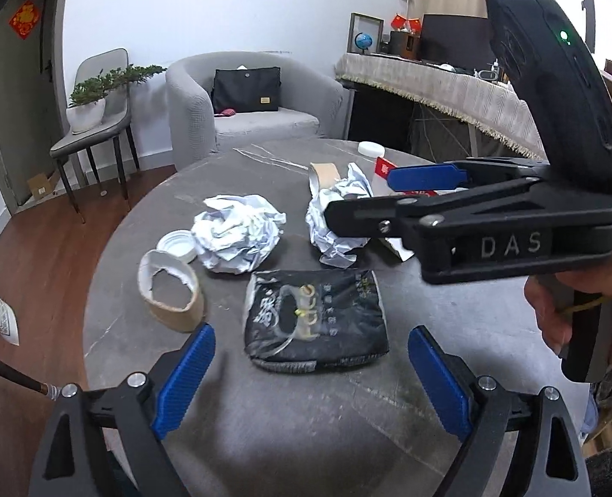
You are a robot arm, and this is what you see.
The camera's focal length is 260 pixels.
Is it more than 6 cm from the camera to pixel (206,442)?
Yes.
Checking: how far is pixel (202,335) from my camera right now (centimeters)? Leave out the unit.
10.2
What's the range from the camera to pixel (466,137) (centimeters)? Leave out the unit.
116.6
